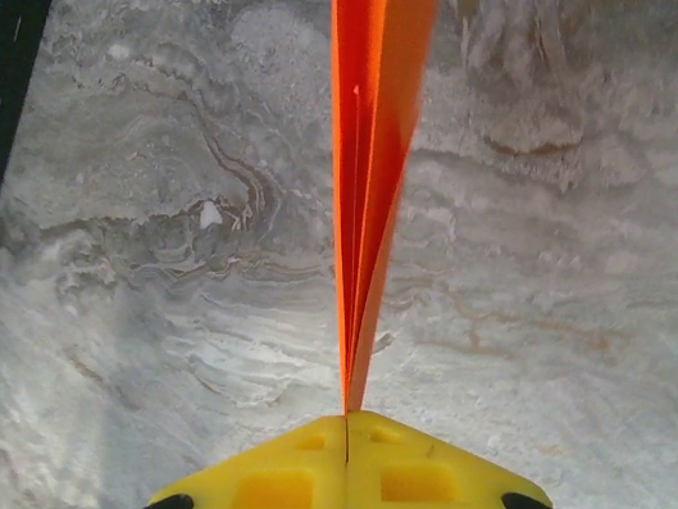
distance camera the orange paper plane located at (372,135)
Roughly 9.8 cm.
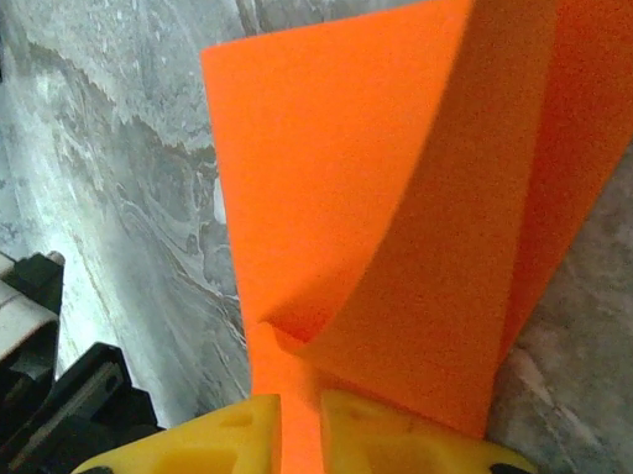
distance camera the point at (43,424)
Roughly 14.6 cm.
